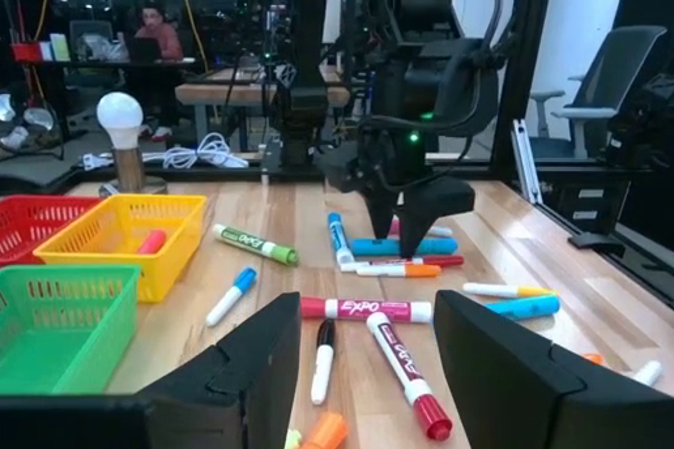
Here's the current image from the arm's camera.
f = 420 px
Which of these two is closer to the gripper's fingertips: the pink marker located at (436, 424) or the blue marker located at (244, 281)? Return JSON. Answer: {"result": "pink marker"}
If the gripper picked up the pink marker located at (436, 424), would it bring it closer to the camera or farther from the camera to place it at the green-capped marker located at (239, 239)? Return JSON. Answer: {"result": "farther"}
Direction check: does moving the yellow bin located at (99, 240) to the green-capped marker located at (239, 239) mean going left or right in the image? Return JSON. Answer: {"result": "right"}
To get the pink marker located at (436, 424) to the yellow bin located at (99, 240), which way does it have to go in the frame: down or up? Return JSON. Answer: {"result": "up"}
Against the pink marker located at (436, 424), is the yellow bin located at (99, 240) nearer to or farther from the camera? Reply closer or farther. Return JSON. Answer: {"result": "farther"}
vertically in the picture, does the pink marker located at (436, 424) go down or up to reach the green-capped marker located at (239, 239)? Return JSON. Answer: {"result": "up"}
